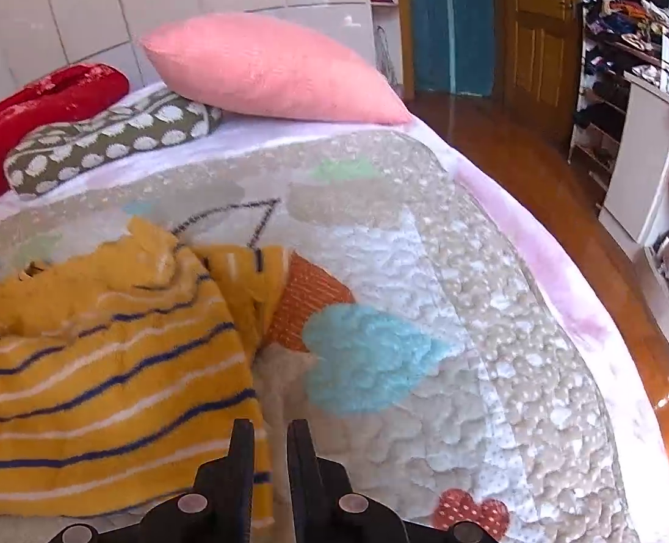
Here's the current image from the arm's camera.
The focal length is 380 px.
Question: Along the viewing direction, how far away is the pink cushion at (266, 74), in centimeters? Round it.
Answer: 47 cm

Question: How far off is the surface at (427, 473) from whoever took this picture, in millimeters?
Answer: 180 mm

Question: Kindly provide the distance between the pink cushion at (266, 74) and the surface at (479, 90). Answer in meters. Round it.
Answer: 2.93 m

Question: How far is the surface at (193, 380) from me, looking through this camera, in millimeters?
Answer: 183 mm

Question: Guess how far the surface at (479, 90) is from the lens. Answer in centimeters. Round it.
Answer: 274 cm

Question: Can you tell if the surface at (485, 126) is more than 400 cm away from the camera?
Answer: no

